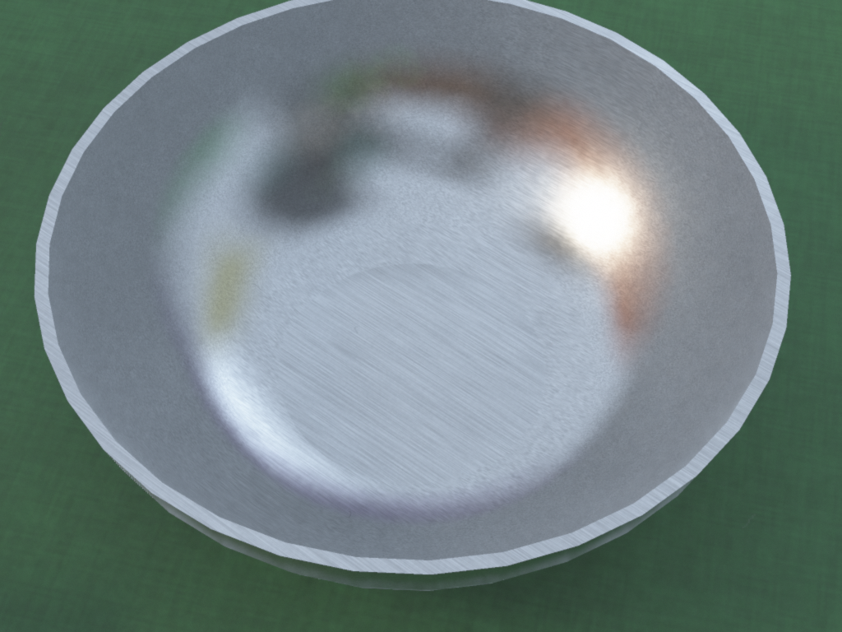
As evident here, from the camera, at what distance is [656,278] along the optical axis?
36.7 centimetres

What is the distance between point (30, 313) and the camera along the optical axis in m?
0.385

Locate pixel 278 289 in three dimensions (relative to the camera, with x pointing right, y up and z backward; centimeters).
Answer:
(-3.8, 0.7, -38.3)

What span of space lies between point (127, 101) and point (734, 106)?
7.31 inches

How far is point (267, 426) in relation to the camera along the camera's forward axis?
1.174 ft

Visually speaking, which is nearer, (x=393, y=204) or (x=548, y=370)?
(x=548, y=370)

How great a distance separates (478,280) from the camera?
388mm

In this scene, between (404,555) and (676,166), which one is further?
(676,166)

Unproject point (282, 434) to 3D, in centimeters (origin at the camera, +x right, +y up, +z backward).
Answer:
(-3.4, -2.9, -35.7)

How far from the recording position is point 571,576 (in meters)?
0.340

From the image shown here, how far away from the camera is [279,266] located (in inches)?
15.22

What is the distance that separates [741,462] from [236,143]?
15.5 cm

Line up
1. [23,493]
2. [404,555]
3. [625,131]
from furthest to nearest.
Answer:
[625,131], [23,493], [404,555]

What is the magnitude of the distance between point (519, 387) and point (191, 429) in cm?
8.4

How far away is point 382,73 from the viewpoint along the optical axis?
1.277 feet

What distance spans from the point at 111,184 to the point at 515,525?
5.06 inches

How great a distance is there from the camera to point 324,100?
0.389 m

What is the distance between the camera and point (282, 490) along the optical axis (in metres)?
0.344

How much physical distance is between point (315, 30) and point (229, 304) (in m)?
0.076

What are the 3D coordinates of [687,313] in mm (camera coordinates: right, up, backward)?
(66, 1, -355)

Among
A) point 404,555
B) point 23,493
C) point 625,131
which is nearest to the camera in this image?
point 404,555

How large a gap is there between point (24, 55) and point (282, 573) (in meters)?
0.197
